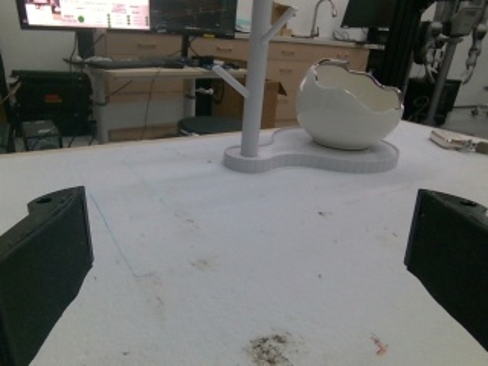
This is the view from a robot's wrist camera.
Query: I need the width of the white bowl. A rough figure will do.
Result: Around 122 mm.
Query: i need the depth for the white bowl
A rough figure will do.
Result: Around 385 mm.
